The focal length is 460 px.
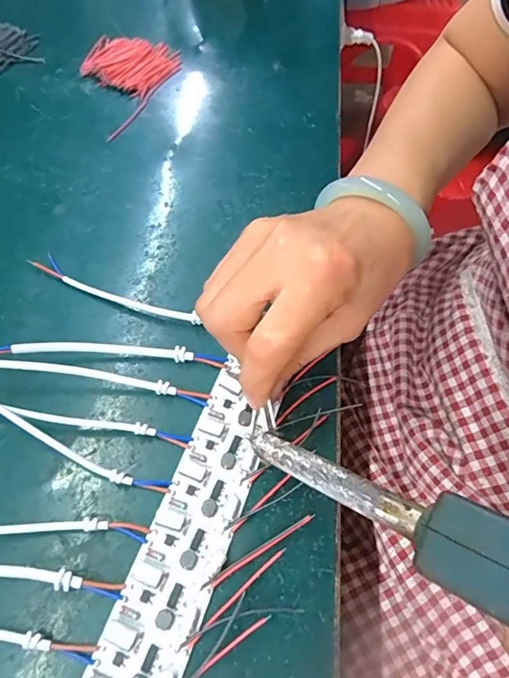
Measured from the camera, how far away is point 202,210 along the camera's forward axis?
1.054ft

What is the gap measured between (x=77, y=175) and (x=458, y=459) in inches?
13.10

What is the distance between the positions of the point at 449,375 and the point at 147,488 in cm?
21.6

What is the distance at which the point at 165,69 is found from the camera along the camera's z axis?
0.403 metres

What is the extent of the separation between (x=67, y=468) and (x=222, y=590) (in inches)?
3.75

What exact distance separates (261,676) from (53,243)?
0.884ft

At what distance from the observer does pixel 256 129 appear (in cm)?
37.1

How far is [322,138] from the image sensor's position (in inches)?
14.57

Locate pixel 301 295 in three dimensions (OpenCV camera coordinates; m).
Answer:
(0.020, -0.019, 0.195)

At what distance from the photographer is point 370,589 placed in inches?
12.19

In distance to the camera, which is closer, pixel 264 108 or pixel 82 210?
pixel 82 210

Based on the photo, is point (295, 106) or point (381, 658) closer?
point (381, 658)

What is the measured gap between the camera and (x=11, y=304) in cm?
27.9

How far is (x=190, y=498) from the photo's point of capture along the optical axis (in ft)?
0.739

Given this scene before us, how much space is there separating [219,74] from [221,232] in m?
0.183

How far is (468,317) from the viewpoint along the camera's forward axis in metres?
0.321

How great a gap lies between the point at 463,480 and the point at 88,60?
1.461ft

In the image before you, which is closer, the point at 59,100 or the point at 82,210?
the point at 82,210

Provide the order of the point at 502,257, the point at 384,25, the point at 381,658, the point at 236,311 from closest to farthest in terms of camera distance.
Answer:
the point at 236,311
the point at 502,257
the point at 381,658
the point at 384,25

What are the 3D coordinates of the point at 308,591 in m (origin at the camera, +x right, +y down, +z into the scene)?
(0.024, 0.114, 0.208)

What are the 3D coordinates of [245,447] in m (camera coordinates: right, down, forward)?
(-0.004, 0.056, 0.237)

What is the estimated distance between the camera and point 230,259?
22.5 cm

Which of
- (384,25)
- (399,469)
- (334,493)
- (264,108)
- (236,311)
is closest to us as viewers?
(334,493)
